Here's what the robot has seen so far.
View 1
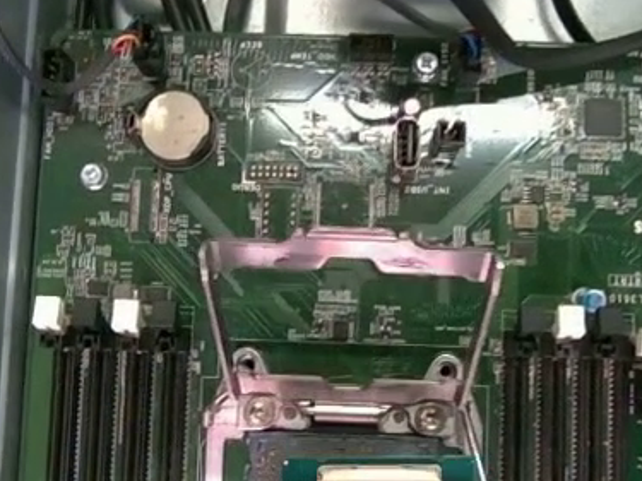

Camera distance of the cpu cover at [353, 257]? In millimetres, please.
about 192 mm
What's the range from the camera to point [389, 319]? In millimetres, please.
about 190 mm
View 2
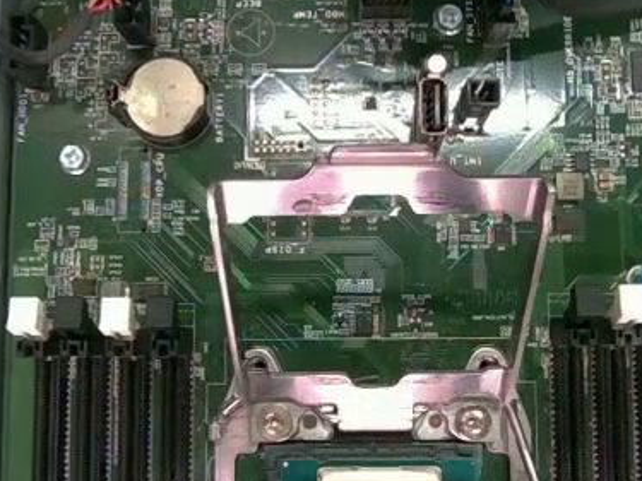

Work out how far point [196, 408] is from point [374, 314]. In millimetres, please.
about 49 mm
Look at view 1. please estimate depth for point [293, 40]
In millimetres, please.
about 202 mm
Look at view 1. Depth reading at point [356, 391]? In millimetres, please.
about 184 mm
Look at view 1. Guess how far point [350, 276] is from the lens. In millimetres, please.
about 192 mm
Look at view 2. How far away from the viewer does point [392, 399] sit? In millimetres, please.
about 159 mm
